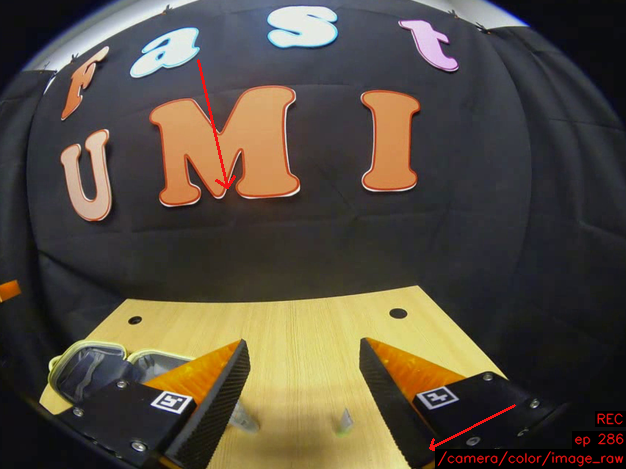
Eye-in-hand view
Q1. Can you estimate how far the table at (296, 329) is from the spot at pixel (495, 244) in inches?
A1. 27.2

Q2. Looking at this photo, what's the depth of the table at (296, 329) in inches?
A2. 23.3

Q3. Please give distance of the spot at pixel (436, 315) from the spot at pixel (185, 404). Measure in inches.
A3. 27.0

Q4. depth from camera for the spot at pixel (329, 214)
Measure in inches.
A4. 23.8

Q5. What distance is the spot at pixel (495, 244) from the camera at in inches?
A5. 23.7

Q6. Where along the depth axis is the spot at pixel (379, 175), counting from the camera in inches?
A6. 22.6

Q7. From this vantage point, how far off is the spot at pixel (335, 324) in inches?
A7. 23.6

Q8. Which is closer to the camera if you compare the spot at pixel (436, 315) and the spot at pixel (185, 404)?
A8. spot at pixel (185, 404)

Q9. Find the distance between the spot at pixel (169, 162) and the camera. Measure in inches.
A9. 19.0

